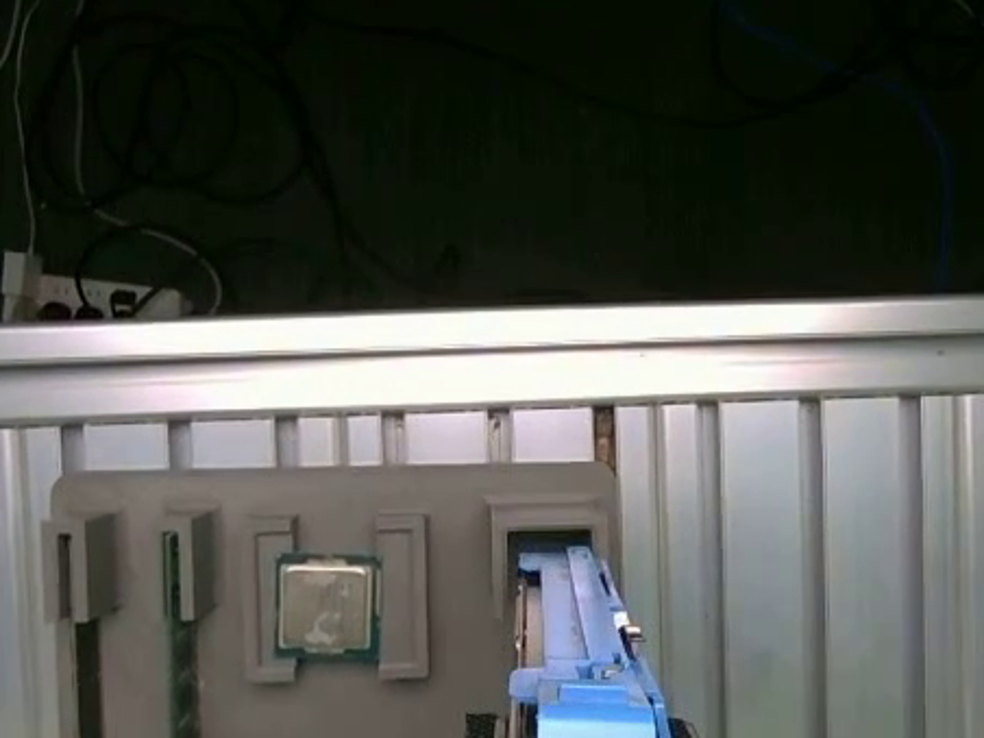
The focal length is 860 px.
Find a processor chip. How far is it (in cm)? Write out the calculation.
Pixel: (325, 599)
Endpoints: (326, 556), (326, 656)
Span in the image = 656 − 556 = 100 px
Physical span ≈ 3.6 cm
Depth = focal length × physical span ÷ span in the image = 860 × 3.6 ÷ 100 = 31.0 cm
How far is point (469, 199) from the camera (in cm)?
115.1
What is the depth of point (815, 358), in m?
0.333
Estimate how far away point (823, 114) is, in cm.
116.9
